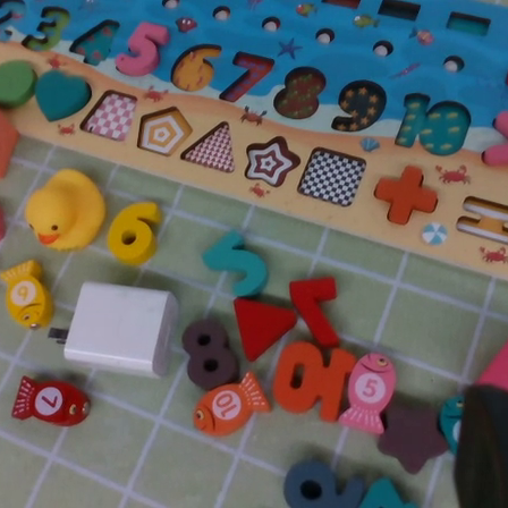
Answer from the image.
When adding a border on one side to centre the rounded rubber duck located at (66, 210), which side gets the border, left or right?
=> left
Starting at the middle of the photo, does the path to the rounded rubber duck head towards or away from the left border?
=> towards
